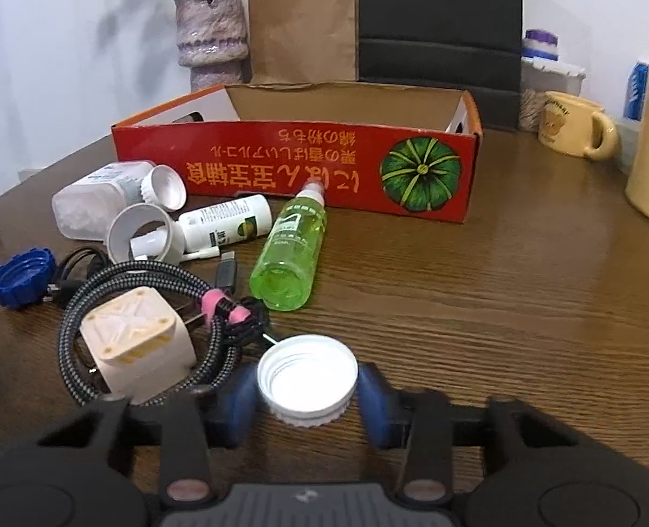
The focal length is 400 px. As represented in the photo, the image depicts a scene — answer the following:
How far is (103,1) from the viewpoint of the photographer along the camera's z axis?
0.712m

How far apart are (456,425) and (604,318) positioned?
0.180 meters

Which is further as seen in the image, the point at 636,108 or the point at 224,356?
the point at 636,108

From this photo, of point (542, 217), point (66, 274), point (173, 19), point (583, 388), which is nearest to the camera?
point (583, 388)

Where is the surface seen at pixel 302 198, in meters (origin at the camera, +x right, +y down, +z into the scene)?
(-0.015, -0.043, 0.263)

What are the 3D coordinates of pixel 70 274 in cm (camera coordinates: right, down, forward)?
(-18.2, 0.7, 24.8)

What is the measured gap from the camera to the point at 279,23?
0.623m

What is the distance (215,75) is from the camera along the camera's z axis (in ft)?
2.159

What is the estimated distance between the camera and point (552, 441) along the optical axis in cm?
7.1

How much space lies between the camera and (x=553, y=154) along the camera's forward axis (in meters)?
0.475

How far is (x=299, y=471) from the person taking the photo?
135mm

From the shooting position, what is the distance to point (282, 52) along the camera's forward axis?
2.117ft

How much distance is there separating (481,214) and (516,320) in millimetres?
133

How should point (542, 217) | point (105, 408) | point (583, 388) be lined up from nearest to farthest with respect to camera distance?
point (105, 408)
point (583, 388)
point (542, 217)

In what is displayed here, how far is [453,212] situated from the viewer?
291 mm

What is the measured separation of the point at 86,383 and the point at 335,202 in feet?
0.750

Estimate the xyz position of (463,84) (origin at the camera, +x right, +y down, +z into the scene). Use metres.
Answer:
(0.214, -0.275, 0.549)

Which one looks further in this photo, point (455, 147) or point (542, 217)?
point (542, 217)

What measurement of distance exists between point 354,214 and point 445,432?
24.6 cm

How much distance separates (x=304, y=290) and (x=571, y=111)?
481 mm

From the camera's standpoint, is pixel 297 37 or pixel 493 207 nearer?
pixel 493 207

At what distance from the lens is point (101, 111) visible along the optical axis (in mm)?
884

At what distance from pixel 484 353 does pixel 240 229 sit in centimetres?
17.0
